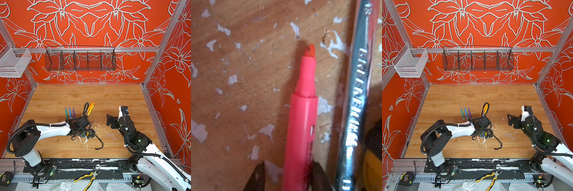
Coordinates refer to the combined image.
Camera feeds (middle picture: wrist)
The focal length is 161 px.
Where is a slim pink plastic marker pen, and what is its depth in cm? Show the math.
Location: (300, 131)
Edge pixels: (287, 135), (314, 138)
Apparent size = √((314 - 287)² + (138 - 135)²) = 27 px
Physical size ≈ 1.5 cm
Distance from the camera = focal length · physical size / apparent size = 161 · 1.5 / 27 = 8.9 cm
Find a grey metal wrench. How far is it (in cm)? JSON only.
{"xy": [357, 81], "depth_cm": 8.7}
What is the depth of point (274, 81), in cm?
9.5
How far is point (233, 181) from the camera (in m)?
0.100
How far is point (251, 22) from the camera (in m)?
0.093
